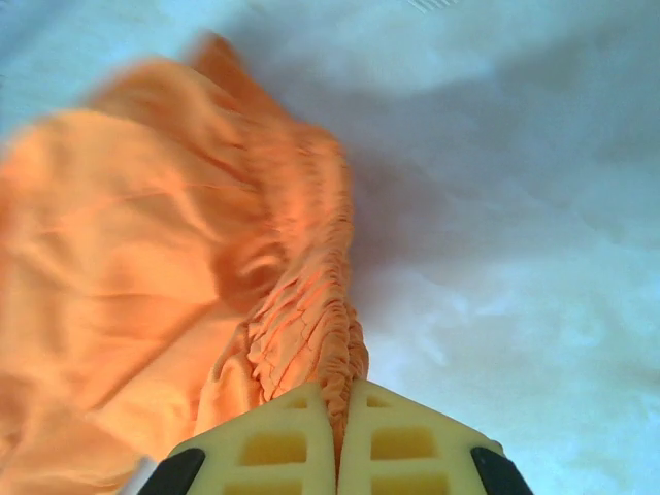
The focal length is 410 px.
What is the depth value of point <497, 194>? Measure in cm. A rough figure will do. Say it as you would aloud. Eighteen centimetres.
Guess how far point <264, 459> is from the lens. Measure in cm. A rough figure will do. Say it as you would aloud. Seven centimetres.
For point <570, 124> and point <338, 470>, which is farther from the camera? Point <570, 124>.
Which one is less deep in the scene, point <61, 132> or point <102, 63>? Point <61, 132>.
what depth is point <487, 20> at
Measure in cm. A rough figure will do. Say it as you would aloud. Nineteen centimetres.
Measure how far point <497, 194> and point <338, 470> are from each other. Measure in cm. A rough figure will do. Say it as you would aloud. Fifteen centimetres.
